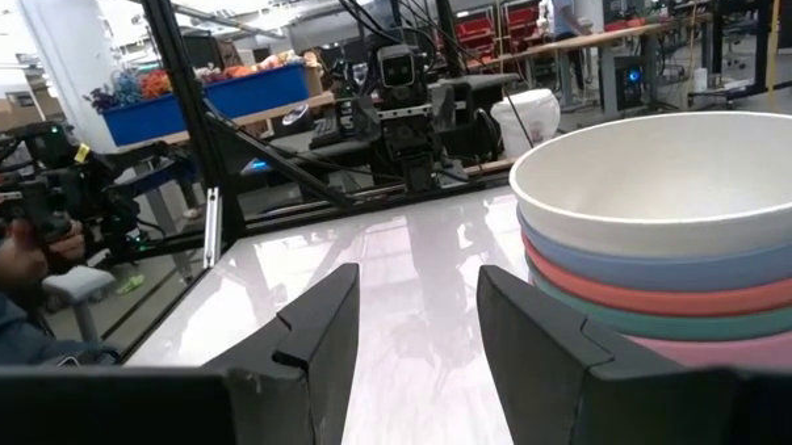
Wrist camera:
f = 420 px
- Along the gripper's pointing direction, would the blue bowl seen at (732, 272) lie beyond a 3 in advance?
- no
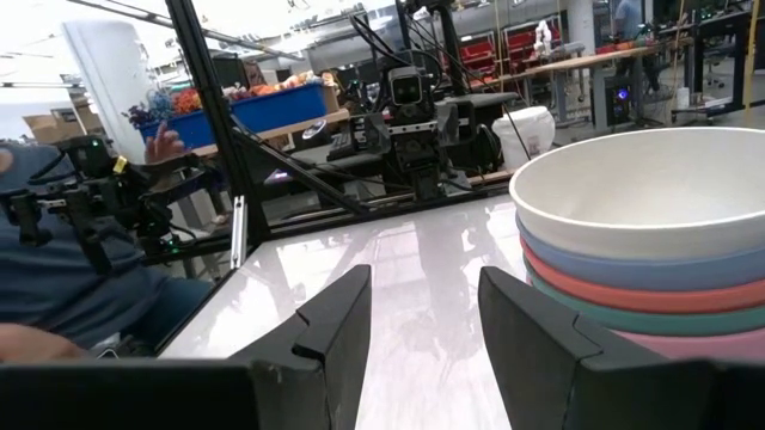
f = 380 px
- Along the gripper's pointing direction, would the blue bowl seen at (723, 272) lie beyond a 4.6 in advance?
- no
